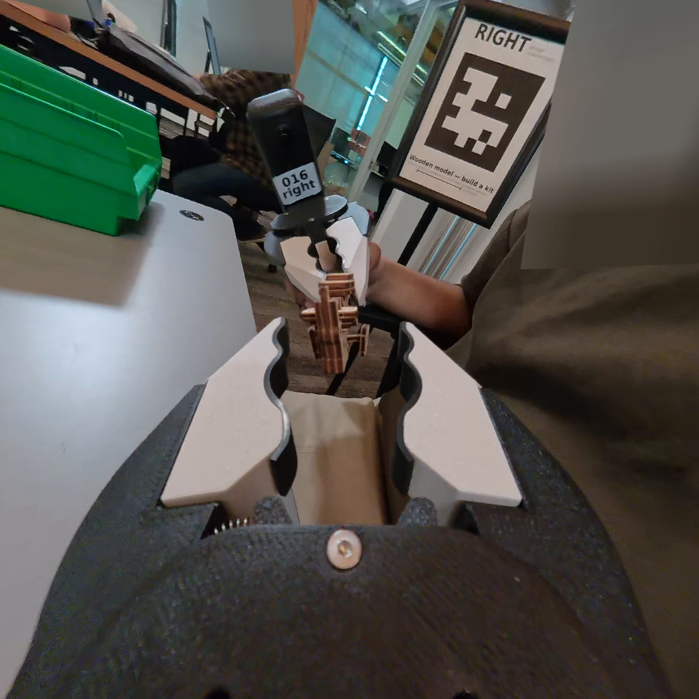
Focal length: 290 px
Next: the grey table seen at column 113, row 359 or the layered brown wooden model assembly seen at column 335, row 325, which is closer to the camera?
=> The layered brown wooden model assembly
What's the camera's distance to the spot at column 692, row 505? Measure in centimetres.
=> 13.6 cm
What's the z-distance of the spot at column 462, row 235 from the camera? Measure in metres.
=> 2.744 m
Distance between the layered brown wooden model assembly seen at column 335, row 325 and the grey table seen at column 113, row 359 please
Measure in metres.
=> 0.170 m
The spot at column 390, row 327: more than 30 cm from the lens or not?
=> Yes
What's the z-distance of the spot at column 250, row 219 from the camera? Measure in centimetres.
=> 194.2 cm
